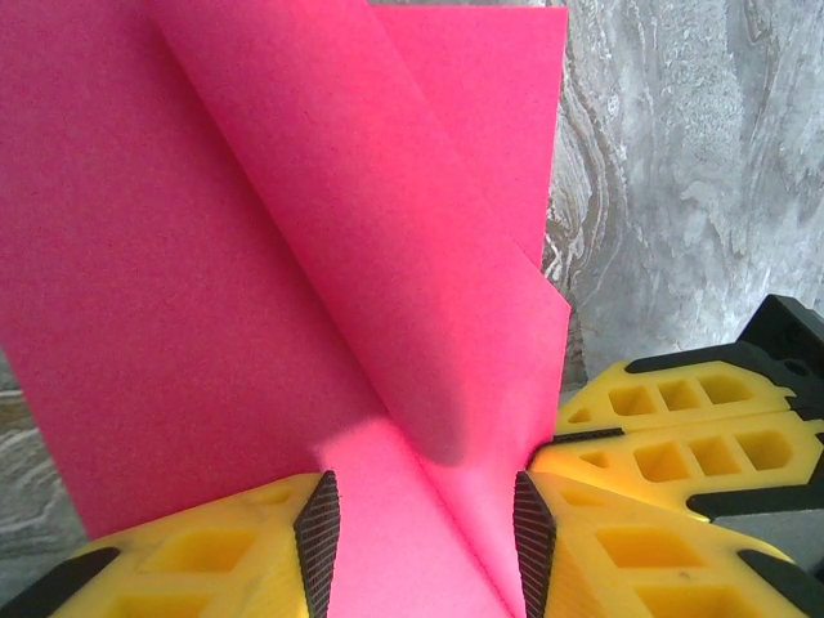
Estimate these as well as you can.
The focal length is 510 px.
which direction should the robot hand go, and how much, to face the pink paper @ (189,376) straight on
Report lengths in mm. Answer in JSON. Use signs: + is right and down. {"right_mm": -33, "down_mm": -34}
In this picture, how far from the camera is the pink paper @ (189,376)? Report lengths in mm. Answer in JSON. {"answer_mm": 69}
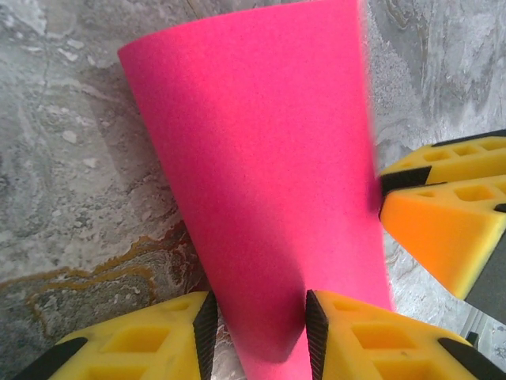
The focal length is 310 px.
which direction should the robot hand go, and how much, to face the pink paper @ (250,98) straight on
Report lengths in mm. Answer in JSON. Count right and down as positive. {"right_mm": -3, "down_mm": -60}
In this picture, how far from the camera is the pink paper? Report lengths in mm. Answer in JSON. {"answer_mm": 68}
